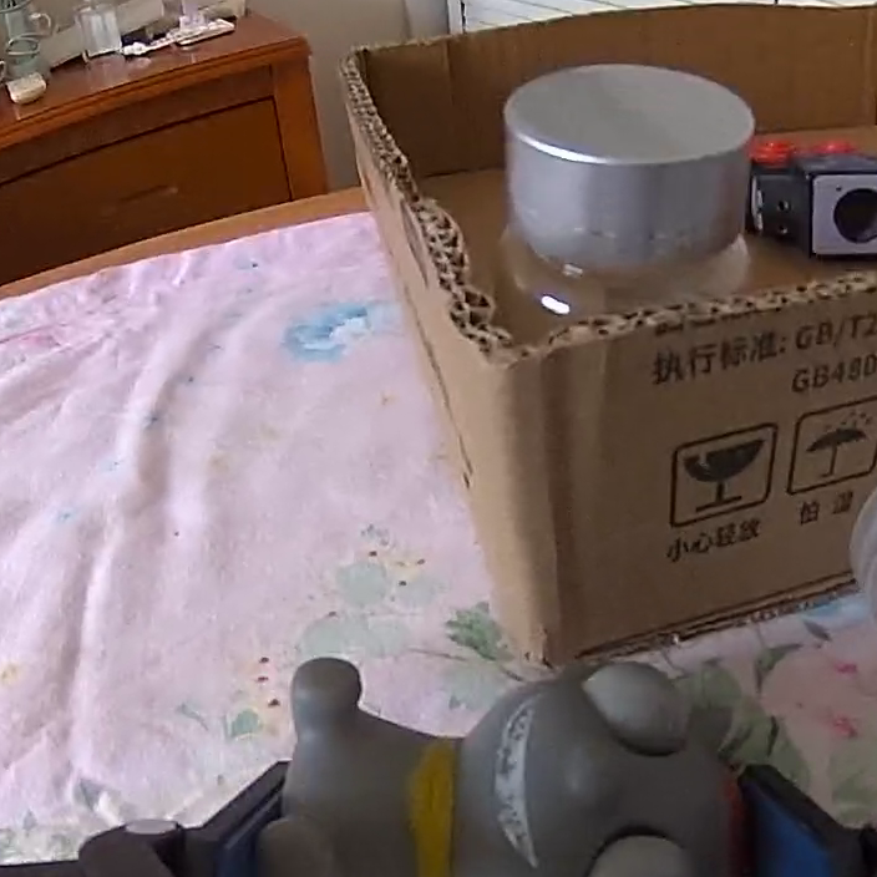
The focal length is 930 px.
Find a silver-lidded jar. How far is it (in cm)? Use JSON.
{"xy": [630, 166], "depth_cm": 12.3}
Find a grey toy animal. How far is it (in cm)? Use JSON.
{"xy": [574, 829], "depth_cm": 11.7}
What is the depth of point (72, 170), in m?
0.878
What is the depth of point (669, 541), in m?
0.168
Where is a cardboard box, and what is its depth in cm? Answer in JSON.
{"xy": [672, 470], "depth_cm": 15.6}
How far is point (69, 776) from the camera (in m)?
0.172
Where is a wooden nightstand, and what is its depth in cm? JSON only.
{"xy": [160, 143], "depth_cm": 91.2}
